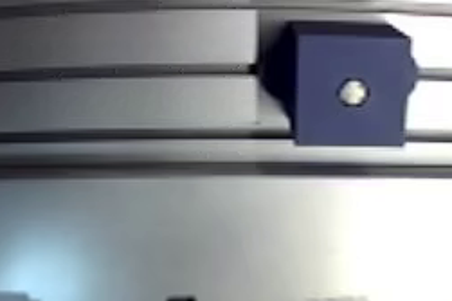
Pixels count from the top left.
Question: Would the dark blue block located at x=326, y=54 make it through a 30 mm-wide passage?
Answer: No.

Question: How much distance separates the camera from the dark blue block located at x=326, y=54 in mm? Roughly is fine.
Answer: Its depth is about 429 mm.

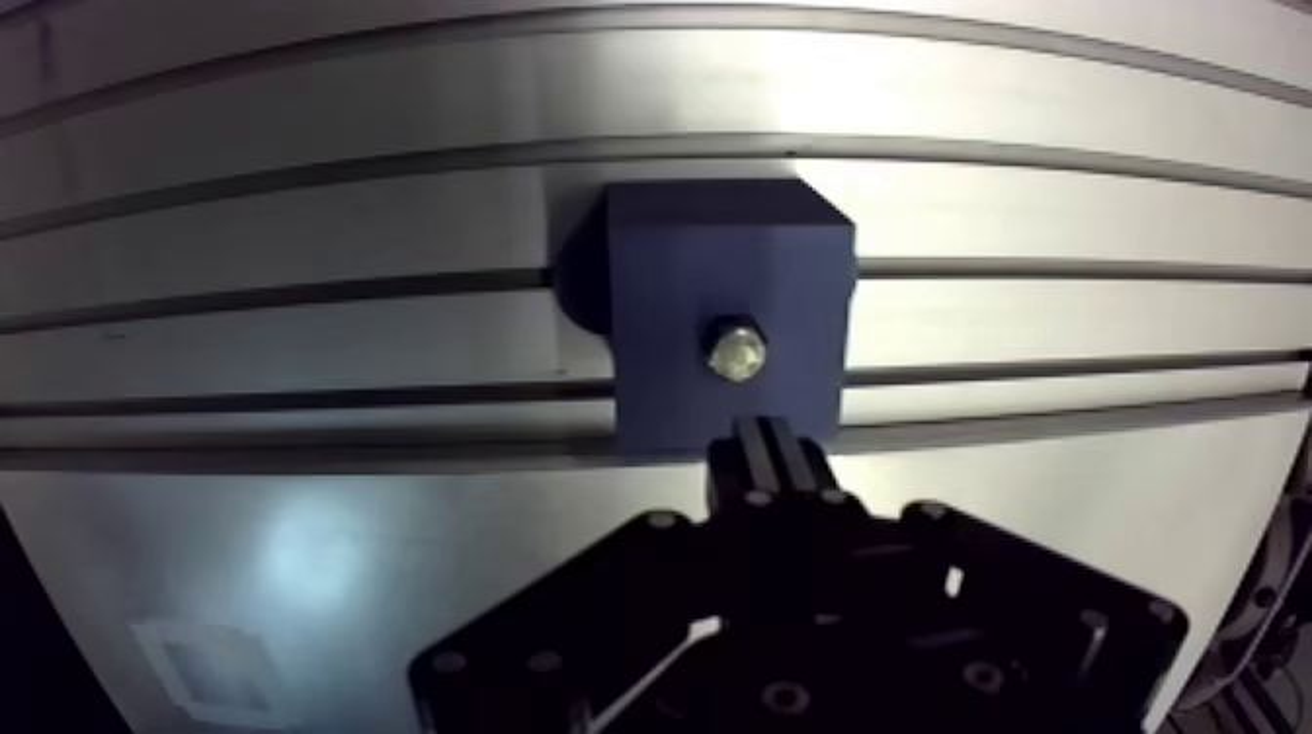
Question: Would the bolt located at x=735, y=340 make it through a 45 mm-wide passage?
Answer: Yes.

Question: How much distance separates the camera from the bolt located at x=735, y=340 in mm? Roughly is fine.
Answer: Its depth is about 221 mm.

